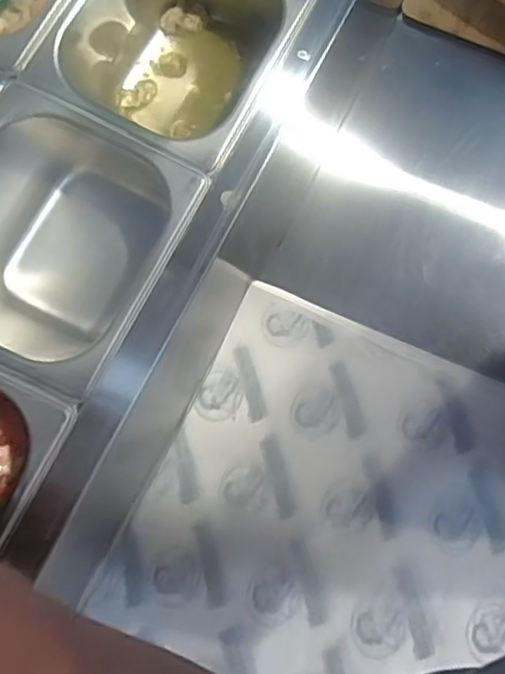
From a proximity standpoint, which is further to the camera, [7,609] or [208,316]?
[208,316]

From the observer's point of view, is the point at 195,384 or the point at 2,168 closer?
the point at 2,168

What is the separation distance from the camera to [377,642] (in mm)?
529

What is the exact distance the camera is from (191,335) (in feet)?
1.82

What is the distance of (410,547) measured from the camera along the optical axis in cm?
52.3

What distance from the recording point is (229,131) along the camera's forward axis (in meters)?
0.44

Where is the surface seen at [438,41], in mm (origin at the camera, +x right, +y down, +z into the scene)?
(188, -301, 548)

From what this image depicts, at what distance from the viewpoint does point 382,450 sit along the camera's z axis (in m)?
0.53

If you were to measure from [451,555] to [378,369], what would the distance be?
156 millimetres

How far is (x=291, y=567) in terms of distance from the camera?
1.779ft

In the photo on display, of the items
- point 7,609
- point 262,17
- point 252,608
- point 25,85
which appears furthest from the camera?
point 252,608

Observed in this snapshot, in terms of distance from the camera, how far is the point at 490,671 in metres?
0.28

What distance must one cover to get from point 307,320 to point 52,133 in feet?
0.83

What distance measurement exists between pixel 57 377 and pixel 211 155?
18.2 cm

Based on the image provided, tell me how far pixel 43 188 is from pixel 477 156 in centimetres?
39.2

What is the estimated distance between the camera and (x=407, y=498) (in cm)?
52.5

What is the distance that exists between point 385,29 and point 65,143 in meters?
0.33

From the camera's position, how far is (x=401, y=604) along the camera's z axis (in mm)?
524

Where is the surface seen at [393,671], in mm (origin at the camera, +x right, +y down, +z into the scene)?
(117, 249, 525)

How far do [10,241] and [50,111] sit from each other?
5.06 inches

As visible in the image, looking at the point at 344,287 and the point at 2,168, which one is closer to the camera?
the point at 2,168

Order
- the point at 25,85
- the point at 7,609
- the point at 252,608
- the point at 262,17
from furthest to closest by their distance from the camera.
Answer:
the point at 252,608, the point at 262,17, the point at 25,85, the point at 7,609

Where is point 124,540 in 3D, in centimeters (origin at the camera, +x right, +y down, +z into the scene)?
(-9.5, 15.5, 57.8)
